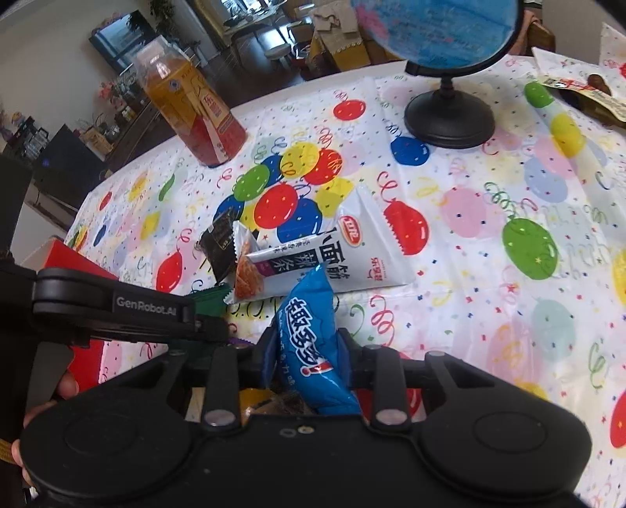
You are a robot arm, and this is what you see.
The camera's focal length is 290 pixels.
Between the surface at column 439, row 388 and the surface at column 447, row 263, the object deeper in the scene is the surface at column 447, row 263.
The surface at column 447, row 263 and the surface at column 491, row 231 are 4.4 centimetres apart.
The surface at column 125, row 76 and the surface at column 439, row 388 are 381.8 centimetres apart.
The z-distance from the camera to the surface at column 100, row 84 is 206.1 centimetres.
